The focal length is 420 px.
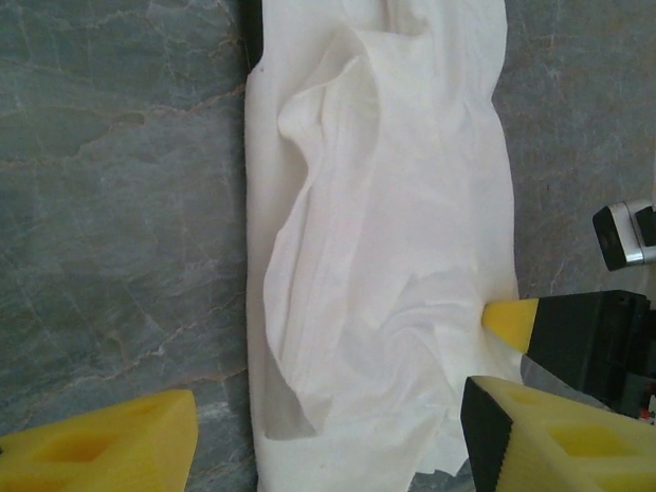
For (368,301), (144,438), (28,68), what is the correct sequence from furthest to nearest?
(368,301)
(28,68)
(144,438)

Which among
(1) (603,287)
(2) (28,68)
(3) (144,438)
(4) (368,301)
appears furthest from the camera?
(1) (603,287)

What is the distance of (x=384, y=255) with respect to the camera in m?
0.211

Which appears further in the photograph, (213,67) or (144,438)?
(213,67)

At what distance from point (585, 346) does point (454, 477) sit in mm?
130

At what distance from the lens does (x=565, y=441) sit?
0.224 feet

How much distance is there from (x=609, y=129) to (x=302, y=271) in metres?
0.468

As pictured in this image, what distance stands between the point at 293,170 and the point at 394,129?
0.061 metres

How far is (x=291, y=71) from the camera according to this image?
0.175 meters

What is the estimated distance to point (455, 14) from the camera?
232 millimetres

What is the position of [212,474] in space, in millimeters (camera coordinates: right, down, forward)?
(-48, 96, 172)

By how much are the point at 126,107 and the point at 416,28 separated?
0.140 metres

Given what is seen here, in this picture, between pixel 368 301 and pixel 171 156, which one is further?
pixel 368 301

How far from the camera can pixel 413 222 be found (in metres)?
0.222

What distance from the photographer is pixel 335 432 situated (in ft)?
0.666

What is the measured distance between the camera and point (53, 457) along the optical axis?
0.066 metres

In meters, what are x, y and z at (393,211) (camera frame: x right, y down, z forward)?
(0.033, -0.018, 0.213)

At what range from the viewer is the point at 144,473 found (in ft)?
0.223

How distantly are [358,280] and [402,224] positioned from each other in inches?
1.58

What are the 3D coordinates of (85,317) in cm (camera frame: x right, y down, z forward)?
(-8.3, 2.5, 14.0)

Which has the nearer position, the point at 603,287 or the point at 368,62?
the point at 368,62

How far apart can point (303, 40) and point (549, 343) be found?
0.703 ft

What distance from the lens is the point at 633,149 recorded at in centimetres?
53.2
